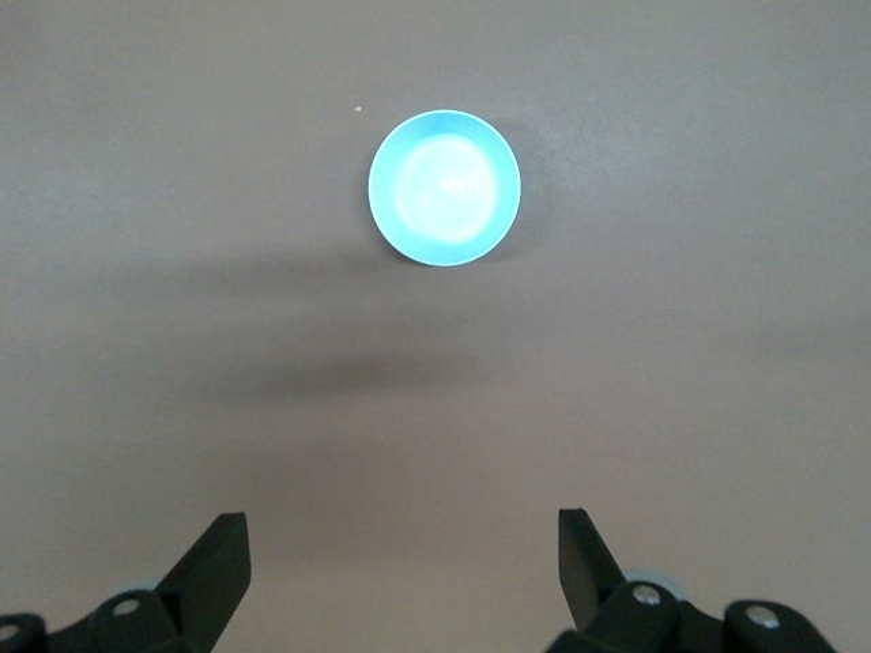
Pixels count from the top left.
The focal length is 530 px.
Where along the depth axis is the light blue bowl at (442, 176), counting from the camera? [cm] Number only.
44.6
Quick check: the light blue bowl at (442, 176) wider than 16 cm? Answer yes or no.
no
